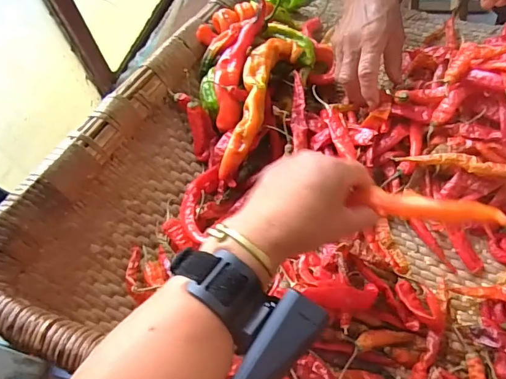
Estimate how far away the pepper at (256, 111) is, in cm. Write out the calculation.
Endpoints: (292, 41), (220, 181)
True size ≈ 17.6 cm
Apparent size = √((292 - 220)² + (181 - 41)²) = 157 px
Focal length ≈ 430 px
Depth = focal length × true size / apparent size = 430 × 17.6 / 157 = 48.2 cm
